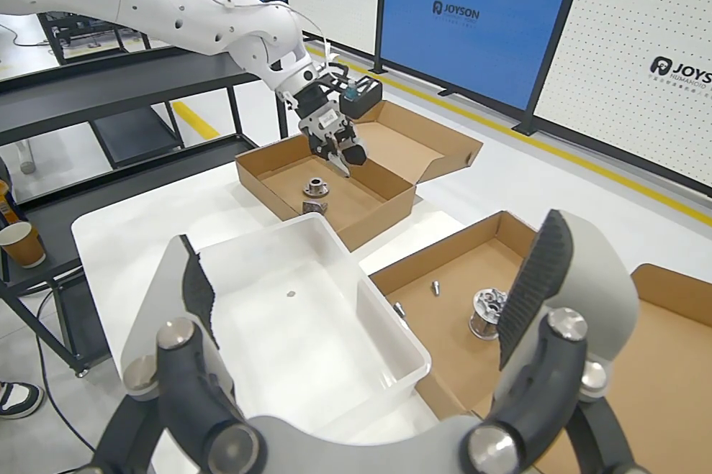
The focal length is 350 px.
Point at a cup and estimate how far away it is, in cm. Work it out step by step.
Position in the image: (20, 240)
Opposite edges: (6, 227), (41, 262)
Span in pixels = sqrt((41 - 6)**2 + (262 - 227)**2) = 49 px
Physical span ~ 10.8 cm
Depth = focal length * physical span / span in pixels = 350 * 10.8 / 49 = 77.1 cm
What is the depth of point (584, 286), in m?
0.079
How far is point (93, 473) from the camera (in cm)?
6.2
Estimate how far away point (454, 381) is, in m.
0.438
